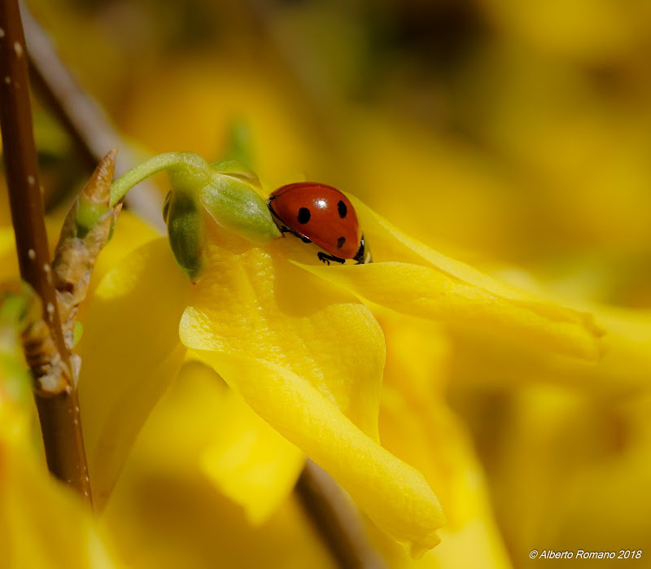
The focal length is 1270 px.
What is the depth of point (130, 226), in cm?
9.9
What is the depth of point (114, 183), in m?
0.071
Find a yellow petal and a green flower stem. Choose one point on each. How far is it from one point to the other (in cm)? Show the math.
Yellow petal: pixel (309, 377), depth ≈ 7.6 cm
Green flower stem: pixel (155, 168), depth ≈ 7.3 cm
Gap in the image plane ≈ 1.5 cm
Depth gap = 7.6 − 7.3 = 0.3 cm
Distance = √(gap in the image plane² + depth gap²) = √(1.5² + 0.3²) = 1.5 cm
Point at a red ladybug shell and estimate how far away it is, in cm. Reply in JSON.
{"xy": [319, 216], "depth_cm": 7.9}
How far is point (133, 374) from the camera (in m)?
0.079
